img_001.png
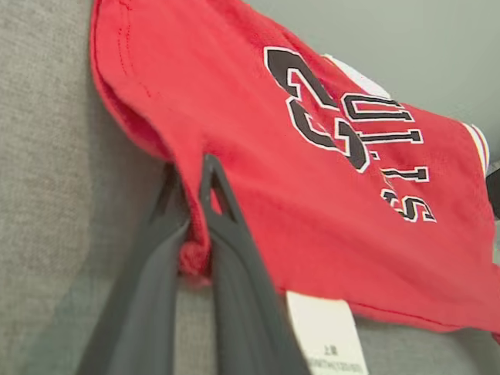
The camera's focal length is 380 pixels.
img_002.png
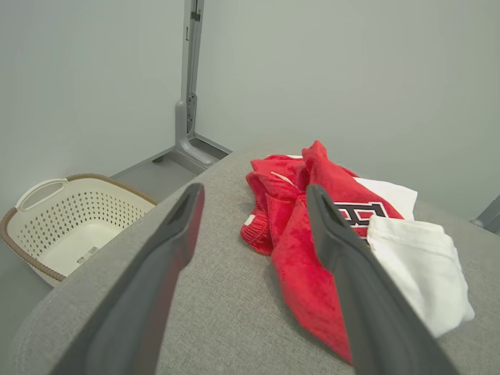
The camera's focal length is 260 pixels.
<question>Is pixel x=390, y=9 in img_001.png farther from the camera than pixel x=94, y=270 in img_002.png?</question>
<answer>Yes</answer>
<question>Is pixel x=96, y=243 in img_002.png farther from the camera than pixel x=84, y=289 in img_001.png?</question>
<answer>Yes</answer>
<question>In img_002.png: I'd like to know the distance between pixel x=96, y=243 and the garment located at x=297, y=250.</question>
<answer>60.5 cm</answer>
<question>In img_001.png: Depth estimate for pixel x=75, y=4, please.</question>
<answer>14.8 cm</answer>
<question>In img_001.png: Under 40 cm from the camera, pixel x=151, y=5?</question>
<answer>Yes</answer>
